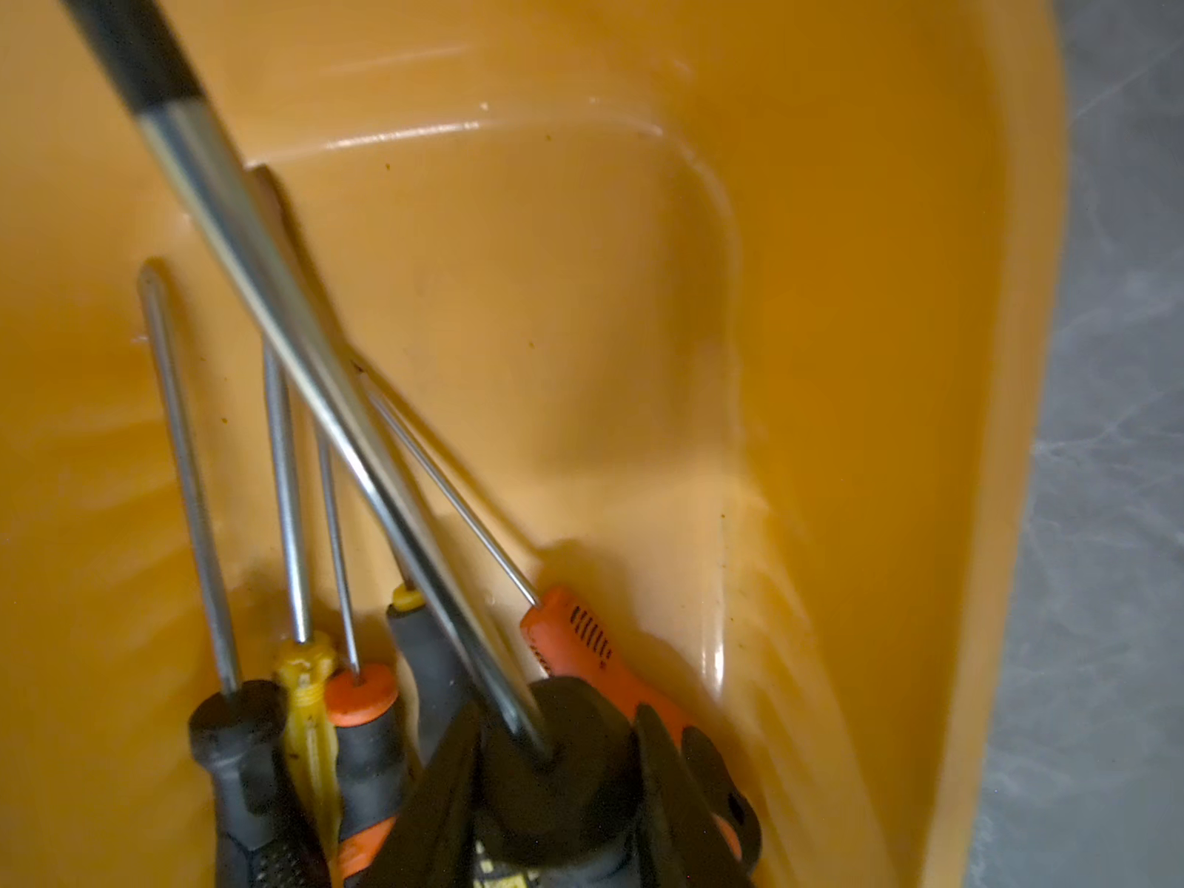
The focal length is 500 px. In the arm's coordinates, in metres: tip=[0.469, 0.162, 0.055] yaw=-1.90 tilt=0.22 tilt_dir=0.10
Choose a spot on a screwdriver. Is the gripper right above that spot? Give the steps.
Screwdriver: at (268, 846)
Going straight down, the gripper lands at: (553, 628)
Gap right in the picture ~ -0.068 m
Gap up in the picture ~ -0.049 m
Picture right, in the arm's axes = (cos(yaw), sin(yaw)) = (cos(-1.90), sin(-1.90)) = (-0.323, -0.946)
Picture up, in the arm's axes = (-sin(yaw), cos(yaw)) = (0.946, -0.323)
Move = gap right * picture right + gap up * picture up = -0.068 * (-0.323, -0.946) + (-0.049) * (0.946, -0.323) = (-0.024, 0.080) m
New position = tip + move = (0.469, 0.162) + (-0.024, 0.080) = (0.445, 0.242) m
Length of the move = sqrt((-0.024)**2 + 0.080**2) = 0.084 m
Lined up (within 0.02 m)? 0.084 >= 0.02, so no
